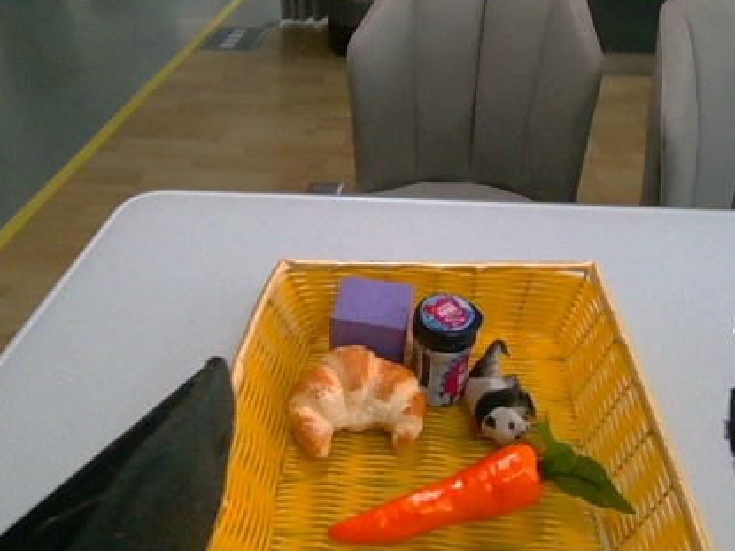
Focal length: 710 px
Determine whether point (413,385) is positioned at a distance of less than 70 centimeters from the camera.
Yes.
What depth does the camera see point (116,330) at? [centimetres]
66.4
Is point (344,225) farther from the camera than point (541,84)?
No.
